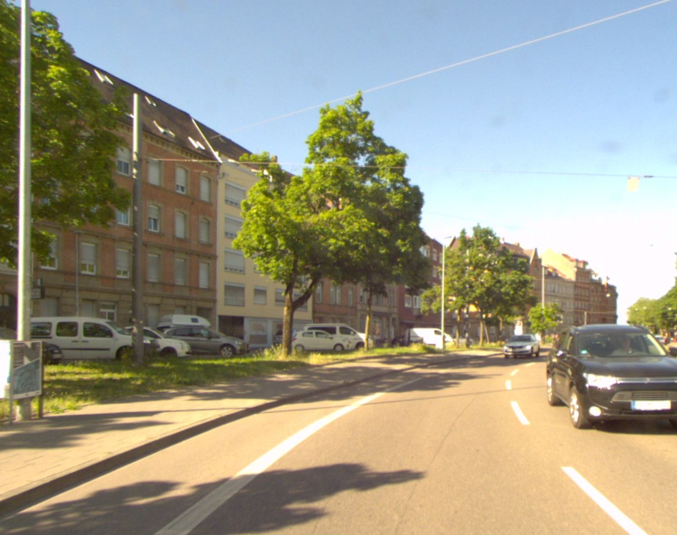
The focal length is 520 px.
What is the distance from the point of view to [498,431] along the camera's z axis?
813 cm

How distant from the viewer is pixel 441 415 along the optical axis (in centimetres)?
999

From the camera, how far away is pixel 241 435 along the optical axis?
857 cm

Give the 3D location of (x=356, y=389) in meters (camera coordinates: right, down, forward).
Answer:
(0.65, 3.94, 16.31)

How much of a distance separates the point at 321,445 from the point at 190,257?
34.5m

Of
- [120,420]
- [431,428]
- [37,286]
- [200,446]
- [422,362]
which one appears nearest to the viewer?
[200,446]

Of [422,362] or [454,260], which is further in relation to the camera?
[454,260]

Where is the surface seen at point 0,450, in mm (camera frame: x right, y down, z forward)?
(-4357, 2414, 7058)

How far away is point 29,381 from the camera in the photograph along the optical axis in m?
8.54

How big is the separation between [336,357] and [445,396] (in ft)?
42.0

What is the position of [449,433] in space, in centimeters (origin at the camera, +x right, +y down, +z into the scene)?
(187, 274, 812)

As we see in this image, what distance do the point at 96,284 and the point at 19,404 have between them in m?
27.2

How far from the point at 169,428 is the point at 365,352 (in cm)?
2136

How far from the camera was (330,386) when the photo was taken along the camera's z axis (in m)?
16.1

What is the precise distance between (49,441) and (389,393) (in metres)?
8.99

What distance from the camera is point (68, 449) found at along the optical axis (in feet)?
23.6

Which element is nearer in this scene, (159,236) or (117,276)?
(117,276)

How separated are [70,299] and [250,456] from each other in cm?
2873

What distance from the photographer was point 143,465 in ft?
22.4

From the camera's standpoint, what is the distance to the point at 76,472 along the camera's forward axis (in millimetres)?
6084

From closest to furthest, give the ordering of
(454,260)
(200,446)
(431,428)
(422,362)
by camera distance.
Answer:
1. (200,446)
2. (431,428)
3. (422,362)
4. (454,260)

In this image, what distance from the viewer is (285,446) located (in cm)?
762

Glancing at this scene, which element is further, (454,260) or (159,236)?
(454,260)
